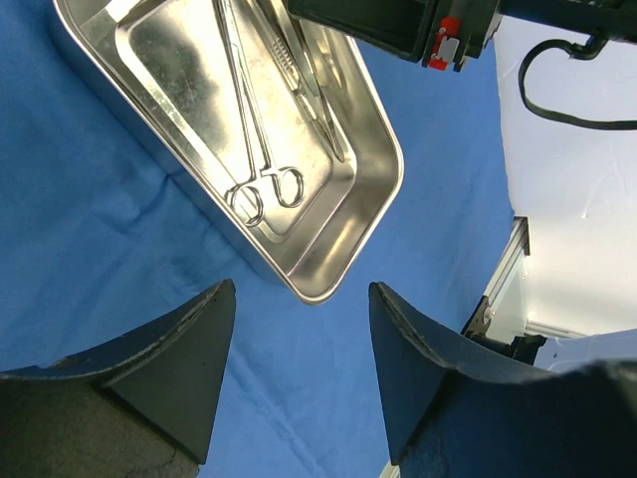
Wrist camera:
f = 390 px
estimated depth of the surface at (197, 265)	25.5 cm.
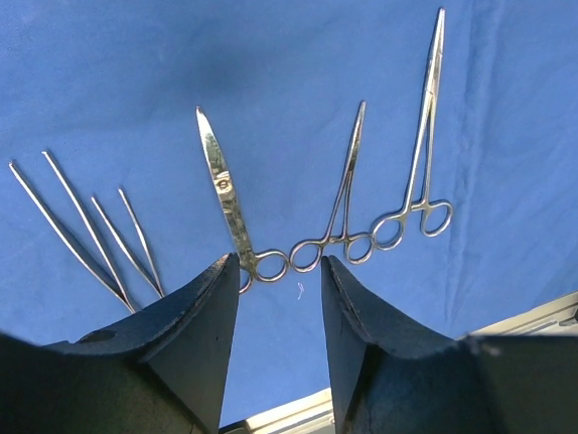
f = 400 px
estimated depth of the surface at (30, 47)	16.7 cm.
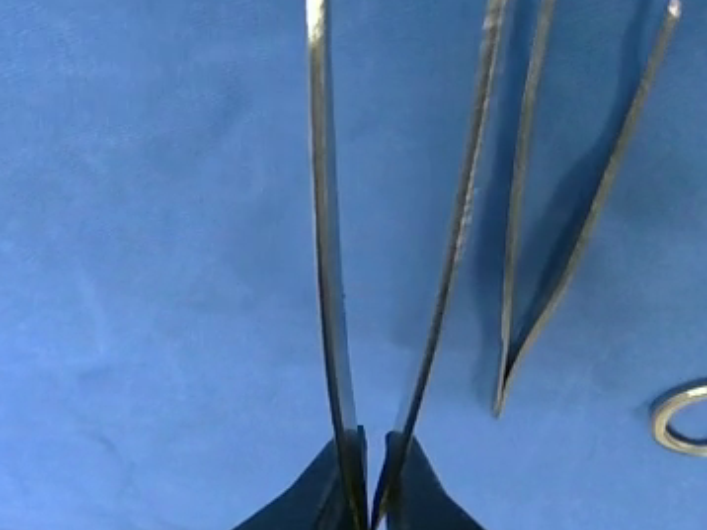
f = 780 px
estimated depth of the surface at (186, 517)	25.6 cm.
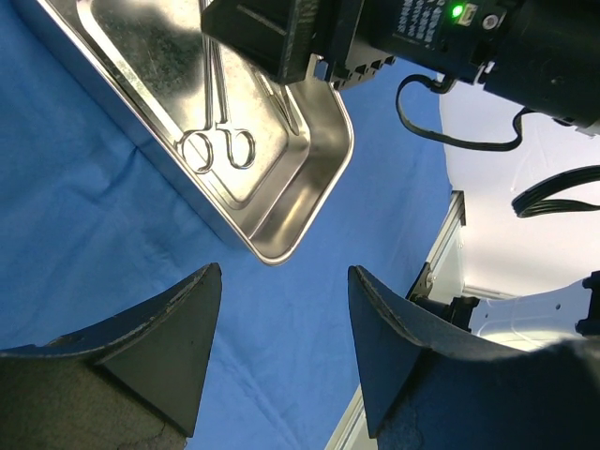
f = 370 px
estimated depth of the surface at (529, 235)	76.2 cm.
